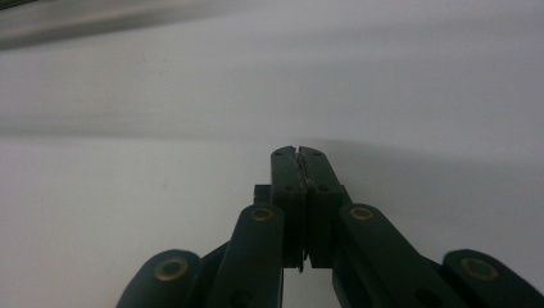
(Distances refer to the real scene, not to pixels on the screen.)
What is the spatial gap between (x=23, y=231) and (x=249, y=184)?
0.529ft

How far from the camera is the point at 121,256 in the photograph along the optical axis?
0.485 feet

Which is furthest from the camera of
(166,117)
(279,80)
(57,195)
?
(57,195)

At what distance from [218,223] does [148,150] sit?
0.060 metres

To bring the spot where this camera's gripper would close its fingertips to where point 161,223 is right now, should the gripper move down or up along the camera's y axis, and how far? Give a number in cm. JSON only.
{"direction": "down", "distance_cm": 2.9}

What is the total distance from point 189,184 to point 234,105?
0.045m

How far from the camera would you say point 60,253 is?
0.537ft

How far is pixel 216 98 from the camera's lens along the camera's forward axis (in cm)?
14.3

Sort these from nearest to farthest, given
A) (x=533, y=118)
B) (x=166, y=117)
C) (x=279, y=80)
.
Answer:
(x=533, y=118) < (x=279, y=80) < (x=166, y=117)

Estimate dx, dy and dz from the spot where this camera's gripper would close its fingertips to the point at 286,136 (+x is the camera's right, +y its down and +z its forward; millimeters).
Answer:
(-2, -14, 14)

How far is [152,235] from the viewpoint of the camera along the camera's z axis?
143 mm

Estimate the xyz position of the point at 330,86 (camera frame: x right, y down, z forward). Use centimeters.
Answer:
(2.6, -3.0, 12.3)

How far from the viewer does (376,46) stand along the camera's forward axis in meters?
0.119

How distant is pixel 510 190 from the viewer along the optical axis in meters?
0.095

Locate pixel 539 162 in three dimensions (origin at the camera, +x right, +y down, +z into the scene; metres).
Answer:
(0.090, 0.003, 0.093)

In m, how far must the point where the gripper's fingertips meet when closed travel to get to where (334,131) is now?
0.025

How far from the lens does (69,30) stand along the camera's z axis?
0.197 metres

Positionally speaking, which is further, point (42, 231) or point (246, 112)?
point (42, 231)

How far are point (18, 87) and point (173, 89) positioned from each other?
0.145 meters

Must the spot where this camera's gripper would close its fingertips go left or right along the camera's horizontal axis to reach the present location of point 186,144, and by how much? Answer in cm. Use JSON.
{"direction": "left", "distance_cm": 5.3}

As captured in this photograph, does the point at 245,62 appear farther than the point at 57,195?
No

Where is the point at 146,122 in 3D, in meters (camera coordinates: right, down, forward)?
(-0.070, -0.018, 0.157)

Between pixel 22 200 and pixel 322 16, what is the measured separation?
219mm

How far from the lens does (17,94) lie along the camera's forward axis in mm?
207

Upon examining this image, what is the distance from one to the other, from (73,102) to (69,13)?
0.072 m

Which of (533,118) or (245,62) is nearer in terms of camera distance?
(533,118)

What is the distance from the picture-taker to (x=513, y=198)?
94mm
